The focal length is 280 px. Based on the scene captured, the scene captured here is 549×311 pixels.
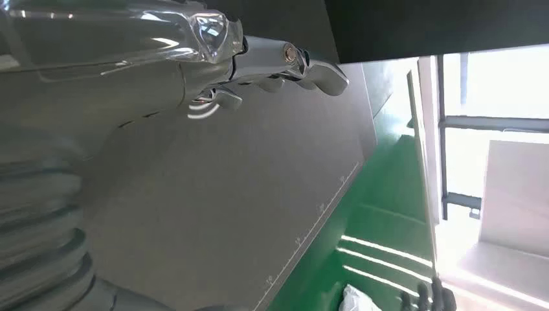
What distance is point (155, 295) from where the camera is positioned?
0.629ft

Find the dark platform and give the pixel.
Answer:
(226,207)

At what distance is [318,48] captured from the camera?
30.3 cm

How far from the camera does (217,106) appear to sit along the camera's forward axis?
0.699ft
